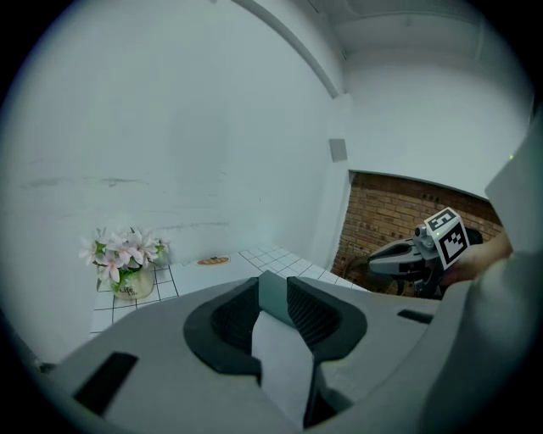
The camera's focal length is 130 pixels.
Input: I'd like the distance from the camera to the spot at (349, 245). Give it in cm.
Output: 123.8
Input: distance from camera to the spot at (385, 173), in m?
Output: 0.867
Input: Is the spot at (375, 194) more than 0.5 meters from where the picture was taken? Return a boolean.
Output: true
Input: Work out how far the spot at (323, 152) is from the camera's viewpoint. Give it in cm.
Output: 100.2
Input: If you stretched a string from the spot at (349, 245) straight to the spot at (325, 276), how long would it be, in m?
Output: 0.939
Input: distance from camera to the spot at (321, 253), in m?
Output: 1.317
